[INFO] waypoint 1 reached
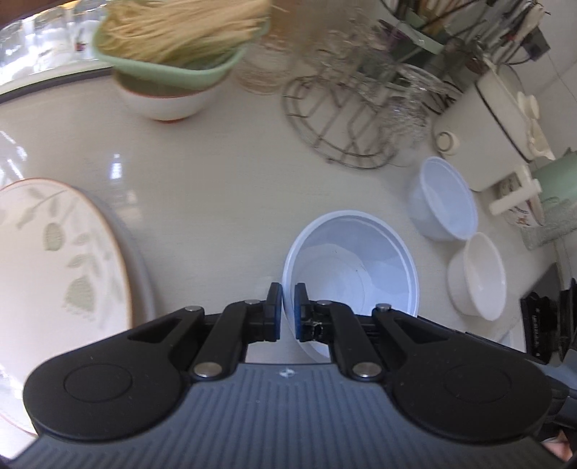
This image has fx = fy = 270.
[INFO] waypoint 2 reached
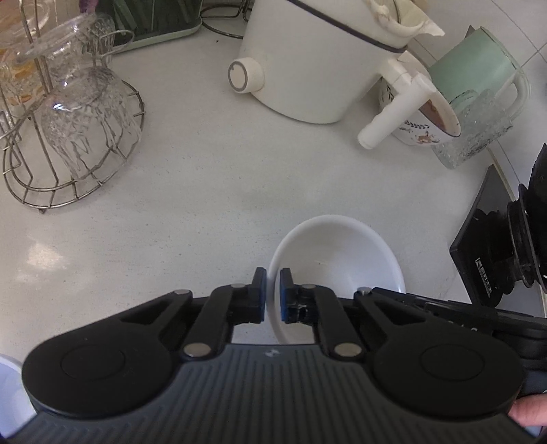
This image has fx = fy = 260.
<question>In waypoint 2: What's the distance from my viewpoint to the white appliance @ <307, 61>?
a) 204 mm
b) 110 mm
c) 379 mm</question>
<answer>a</answer>
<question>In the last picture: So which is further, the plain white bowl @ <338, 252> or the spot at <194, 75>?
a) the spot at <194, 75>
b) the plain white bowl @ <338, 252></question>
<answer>a</answer>
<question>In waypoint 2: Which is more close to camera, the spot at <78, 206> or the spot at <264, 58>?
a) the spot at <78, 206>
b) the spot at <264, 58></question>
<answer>a</answer>
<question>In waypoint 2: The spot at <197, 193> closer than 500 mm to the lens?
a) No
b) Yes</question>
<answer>b</answer>
